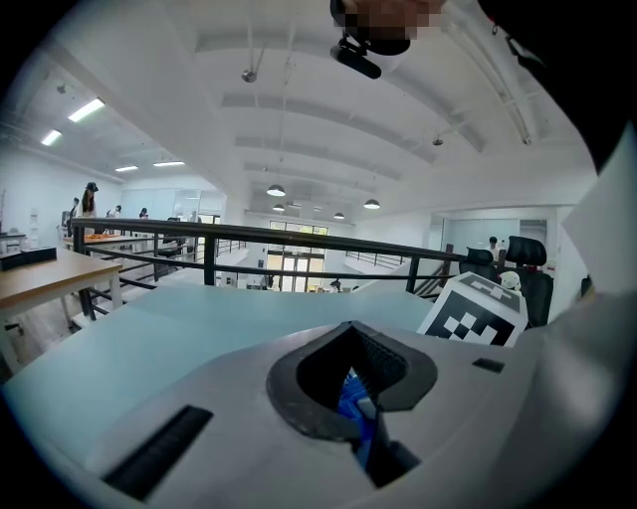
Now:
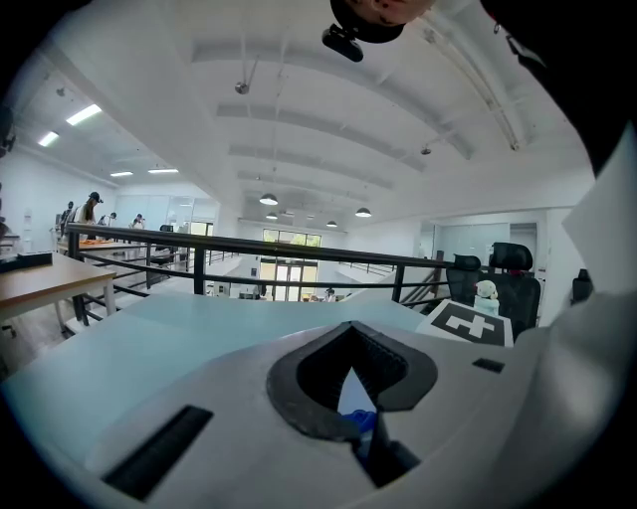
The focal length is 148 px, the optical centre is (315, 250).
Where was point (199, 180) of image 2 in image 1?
[206, 172]
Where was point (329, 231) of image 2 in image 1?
[337, 223]
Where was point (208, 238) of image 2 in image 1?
[219, 226]
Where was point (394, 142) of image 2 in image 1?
[404, 132]
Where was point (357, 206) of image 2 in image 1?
[366, 197]
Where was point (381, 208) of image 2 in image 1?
[390, 200]
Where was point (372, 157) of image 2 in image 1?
[382, 147]
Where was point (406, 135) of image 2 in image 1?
[417, 125]
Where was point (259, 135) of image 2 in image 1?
[265, 125]
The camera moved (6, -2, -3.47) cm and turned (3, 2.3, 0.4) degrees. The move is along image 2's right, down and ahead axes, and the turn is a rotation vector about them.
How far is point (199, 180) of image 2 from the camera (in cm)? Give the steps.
Same point in image 1: (206, 172)
Lens distortion: too large to triangulate
Depth ≈ 282.1 cm
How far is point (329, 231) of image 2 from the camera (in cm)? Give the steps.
Same point in image 1: (337, 223)
Lens distortion: small
Corrected for the turn = (337, 223) rotated by (-3, -2.3, -0.4) degrees = (331, 231)
Parallax in x = 331 - 329 = 2 px, too small to triangulate
Depth ≈ 665.1 cm
